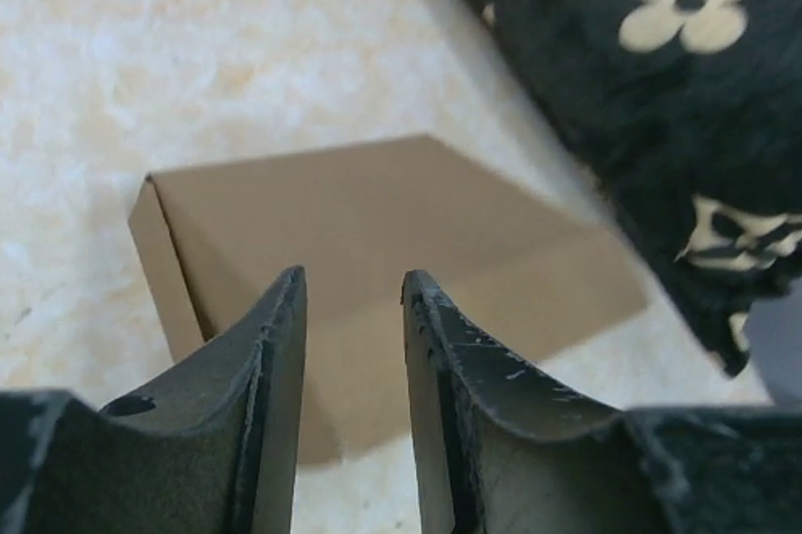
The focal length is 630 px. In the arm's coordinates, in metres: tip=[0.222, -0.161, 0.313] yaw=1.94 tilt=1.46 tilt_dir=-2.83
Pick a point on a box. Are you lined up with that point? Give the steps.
Box: at (367, 213)
Spot straight below the gripper: (141, 479)
Error right in the image ~ 0.098 m
Error up in the image ~ 0.157 m
Image right, in the arm's axes = (cos(yaw), sin(yaw)) = (cos(1.94), sin(1.94)) = (-0.361, 0.933)
Image up, in the arm's axes = (-sin(yaw), cos(yaw)) = (-0.933, -0.361)
Move = error right * image right + error up * image up = 0.098 * (-0.361, 0.933) + 0.157 * (-0.933, -0.361) = (-0.182, 0.035) m
Goal = tip + move = (0.222, -0.161) + (-0.182, 0.035) = (0.040, -0.126) m
Length of the move = sqrt((-0.182)**2 + 0.035**2) = 0.185 m
Lined up (within 0.02 m)? 0.185 >= 0.02, so no
